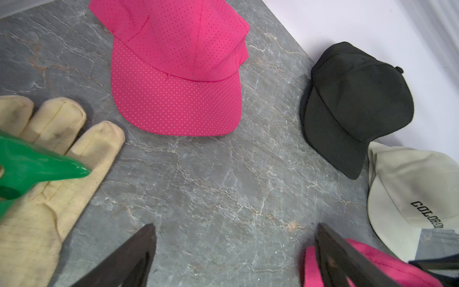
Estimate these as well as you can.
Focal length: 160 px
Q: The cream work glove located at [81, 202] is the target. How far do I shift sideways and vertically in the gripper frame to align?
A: Go 137mm left and 25mm down.
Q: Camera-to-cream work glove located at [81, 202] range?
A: The depth is 147mm.
